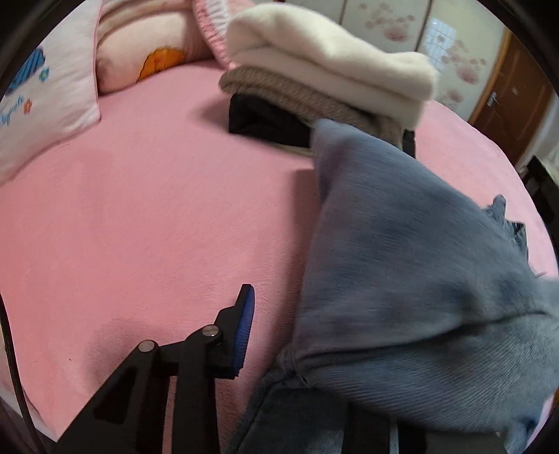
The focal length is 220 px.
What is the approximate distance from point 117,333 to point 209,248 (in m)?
0.084

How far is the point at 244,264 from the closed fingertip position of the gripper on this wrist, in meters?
0.028

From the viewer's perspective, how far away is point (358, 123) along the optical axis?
7.27 inches

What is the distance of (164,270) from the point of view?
0.122 metres

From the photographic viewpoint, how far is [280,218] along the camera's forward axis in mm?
158

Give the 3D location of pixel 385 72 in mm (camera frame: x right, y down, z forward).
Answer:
(94, -145, 129)

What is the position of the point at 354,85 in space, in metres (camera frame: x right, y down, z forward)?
(0.071, -0.142, 0.155)

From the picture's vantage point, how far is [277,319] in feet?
0.383

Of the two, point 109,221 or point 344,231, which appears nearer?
point 344,231

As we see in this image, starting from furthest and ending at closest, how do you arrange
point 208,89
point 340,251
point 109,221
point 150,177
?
1. point 208,89
2. point 150,177
3. point 109,221
4. point 340,251

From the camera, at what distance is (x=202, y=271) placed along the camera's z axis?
0.126 metres

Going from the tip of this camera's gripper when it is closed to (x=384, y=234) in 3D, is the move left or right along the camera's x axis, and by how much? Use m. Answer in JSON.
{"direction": "right", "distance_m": 0.051}

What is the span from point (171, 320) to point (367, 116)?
0.240 meters

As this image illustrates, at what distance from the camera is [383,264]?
90 millimetres

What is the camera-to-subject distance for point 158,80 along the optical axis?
1.143 ft

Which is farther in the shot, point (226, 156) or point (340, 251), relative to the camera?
point (226, 156)

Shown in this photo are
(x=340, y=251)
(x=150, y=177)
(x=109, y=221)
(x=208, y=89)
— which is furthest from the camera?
(x=208, y=89)

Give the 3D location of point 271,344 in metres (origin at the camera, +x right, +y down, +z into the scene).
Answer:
(-0.004, 0.060, 0.108)

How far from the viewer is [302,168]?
0.198m

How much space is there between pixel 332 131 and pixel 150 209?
152mm

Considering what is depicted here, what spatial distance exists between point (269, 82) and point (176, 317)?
237mm

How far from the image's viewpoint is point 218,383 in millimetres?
92

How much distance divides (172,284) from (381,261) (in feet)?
0.384

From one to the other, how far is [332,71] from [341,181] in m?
0.130

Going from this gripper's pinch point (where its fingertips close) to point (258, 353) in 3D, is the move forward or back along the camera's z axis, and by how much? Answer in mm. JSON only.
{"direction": "back", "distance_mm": 26}

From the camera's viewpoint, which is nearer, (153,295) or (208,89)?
(153,295)

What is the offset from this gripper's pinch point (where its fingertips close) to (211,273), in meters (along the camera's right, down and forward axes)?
(-0.042, -0.012, -0.004)
